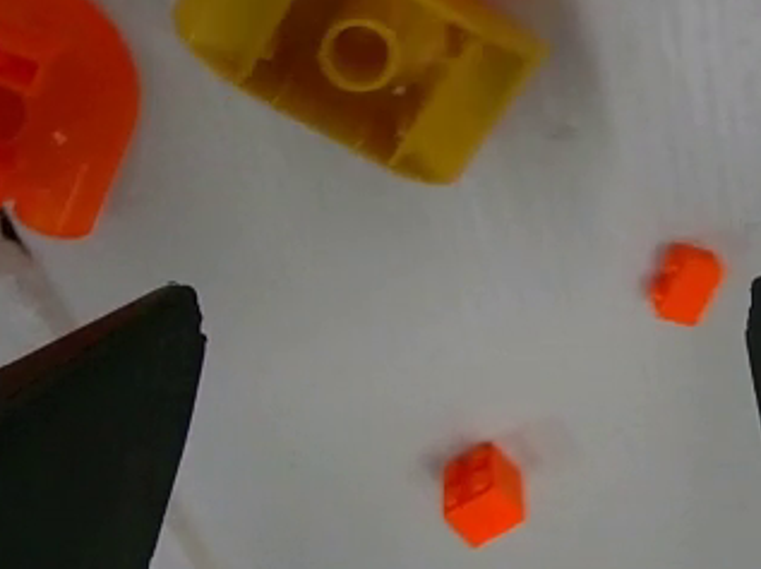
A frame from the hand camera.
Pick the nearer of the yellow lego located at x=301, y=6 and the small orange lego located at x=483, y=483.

the yellow lego

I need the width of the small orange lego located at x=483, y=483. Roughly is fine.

2 cm

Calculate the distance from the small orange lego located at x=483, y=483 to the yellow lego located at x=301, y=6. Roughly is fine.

12 cm

